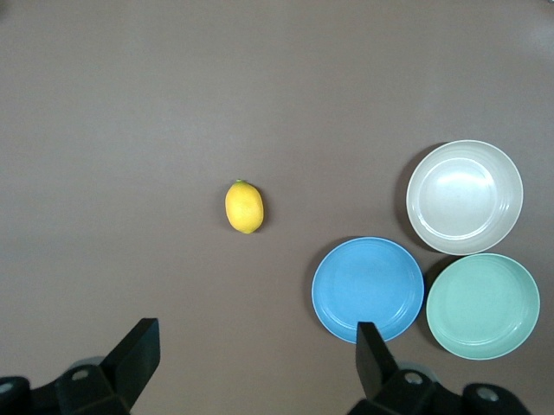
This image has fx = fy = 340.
Quick one: depth of the lemon (centimetres)? A rough figure will do. Write numbers in words. Fifty-five centimetres
Tell me whether the lemon sits left of the fingers. True or false? True
To point directly at the lemon, which way does the arm need to shift in the wrist camera view, upward or downward? Up
